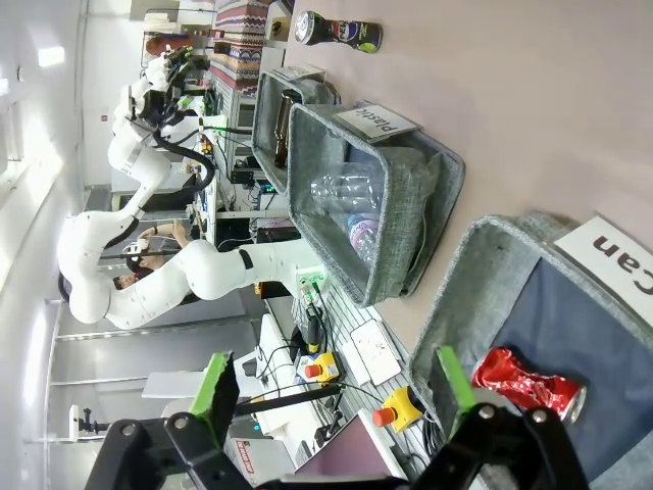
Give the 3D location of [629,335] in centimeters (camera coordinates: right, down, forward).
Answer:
(25.5, 7.0, 23.1)

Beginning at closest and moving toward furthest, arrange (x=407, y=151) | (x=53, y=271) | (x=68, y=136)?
(x=407, y=151)
(x=53, y=271)
(x=68, y=136)

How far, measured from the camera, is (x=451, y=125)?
0.42 metres

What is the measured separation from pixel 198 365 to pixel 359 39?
3326 millimetres

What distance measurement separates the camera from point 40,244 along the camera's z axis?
2898 millimetres

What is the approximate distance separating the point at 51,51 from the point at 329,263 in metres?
4.24

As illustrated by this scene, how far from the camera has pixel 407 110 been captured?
0.49m

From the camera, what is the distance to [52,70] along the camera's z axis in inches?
117.18

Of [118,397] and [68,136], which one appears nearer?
[118,397]

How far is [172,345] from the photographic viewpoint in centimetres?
332.5

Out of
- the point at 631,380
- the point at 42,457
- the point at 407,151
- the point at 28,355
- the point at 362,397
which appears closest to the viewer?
the point at 631,380

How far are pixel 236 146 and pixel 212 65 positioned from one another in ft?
2.61

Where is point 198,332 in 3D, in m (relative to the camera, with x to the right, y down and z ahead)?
(-1.323, 0.820, 3.590)

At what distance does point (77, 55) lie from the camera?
3.76 meters

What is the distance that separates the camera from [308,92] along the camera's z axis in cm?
63.9

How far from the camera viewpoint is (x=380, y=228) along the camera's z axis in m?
0.41

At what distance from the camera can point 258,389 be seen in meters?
1.28

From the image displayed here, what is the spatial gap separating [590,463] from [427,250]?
1.088 feet

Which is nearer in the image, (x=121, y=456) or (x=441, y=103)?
(x=121, y=456)

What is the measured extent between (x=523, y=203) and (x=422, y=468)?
2.105ft

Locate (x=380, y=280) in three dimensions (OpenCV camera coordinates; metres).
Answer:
(0.066, 0.034, 0.456)

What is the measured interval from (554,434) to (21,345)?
3361 mm

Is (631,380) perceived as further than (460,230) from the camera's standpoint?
No
